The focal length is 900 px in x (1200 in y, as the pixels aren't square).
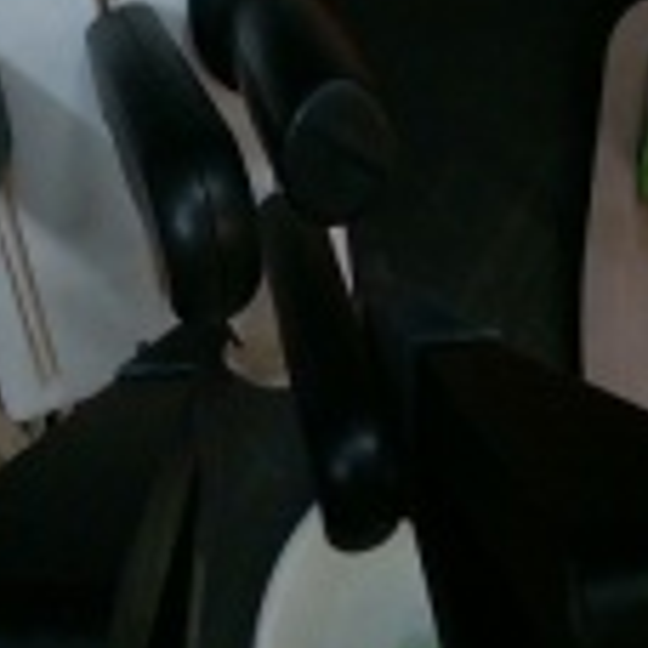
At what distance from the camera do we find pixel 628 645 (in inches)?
2.94

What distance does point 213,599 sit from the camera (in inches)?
10.67

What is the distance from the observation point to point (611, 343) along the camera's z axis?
0.896ft

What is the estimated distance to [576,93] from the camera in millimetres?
288

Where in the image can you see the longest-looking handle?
(326,252)

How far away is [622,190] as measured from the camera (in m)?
0.28

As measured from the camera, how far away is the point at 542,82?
0.942 feet

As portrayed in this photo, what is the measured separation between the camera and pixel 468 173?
0.28 metres

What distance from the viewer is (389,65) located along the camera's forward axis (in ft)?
0.93
